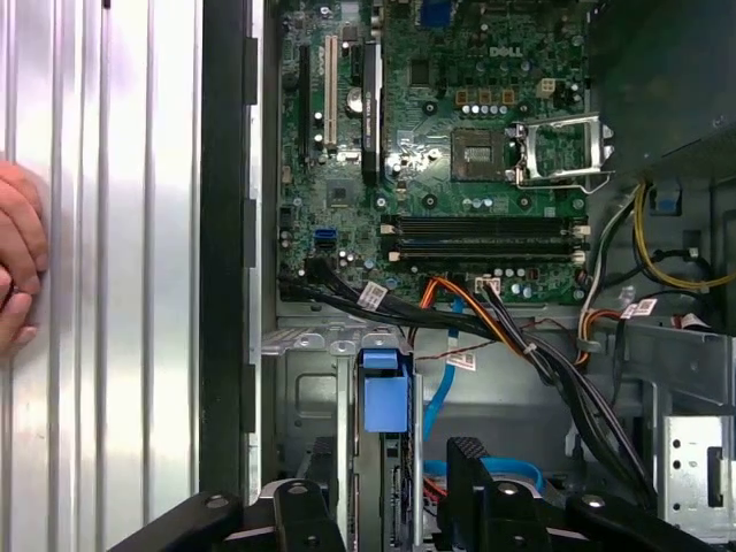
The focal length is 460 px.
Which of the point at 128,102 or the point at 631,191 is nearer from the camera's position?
the point at 631,191

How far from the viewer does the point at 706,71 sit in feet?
0.797

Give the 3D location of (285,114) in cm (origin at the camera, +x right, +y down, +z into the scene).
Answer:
(-6.4, -13.4, 36.5)

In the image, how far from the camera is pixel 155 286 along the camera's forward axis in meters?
0.383

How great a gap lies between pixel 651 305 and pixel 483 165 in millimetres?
158

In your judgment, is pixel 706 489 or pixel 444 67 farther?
pixel 444 67

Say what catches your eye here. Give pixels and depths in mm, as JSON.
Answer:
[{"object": "grey metal drive cage", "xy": [301, 381], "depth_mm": 373}, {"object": "white ribbed table", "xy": [116, 230], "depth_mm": 385}]

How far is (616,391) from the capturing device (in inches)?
11.38

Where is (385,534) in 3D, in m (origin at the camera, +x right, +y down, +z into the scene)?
(0.010, 0.125, 0.225)

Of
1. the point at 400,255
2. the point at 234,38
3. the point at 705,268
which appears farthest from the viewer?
the point at 705,268

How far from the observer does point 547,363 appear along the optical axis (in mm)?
302

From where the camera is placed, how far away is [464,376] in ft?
1.243

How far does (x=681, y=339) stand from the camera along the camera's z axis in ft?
0.821

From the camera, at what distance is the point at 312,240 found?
0.362 m

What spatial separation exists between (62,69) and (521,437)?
50.0cm

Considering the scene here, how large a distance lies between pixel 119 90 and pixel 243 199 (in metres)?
0.268

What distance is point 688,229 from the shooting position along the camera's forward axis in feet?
1.218

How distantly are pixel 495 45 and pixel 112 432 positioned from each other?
450 millimetres
